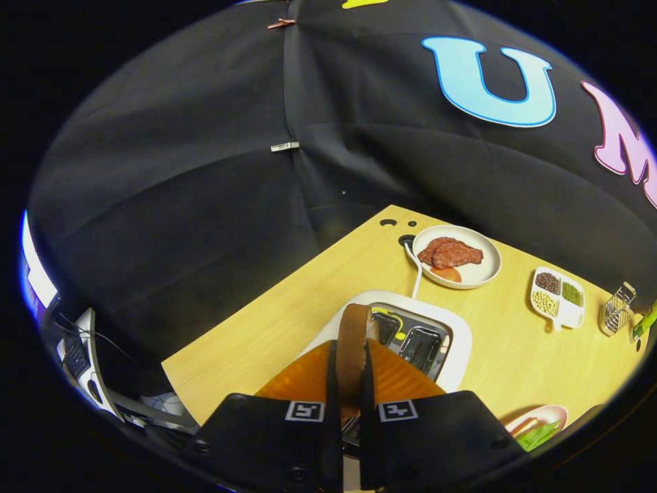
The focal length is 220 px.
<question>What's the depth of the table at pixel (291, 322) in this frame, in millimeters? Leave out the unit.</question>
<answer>351</answer>
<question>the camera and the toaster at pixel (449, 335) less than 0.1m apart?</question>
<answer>No</answer>
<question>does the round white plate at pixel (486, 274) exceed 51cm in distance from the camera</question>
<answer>No</answer>
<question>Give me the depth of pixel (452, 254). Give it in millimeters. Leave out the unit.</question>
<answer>420</answer>
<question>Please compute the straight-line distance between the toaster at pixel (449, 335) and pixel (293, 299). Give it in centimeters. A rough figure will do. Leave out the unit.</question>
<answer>30</answer>
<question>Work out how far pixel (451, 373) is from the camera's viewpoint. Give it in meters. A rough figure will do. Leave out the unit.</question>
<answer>0.12</answer>
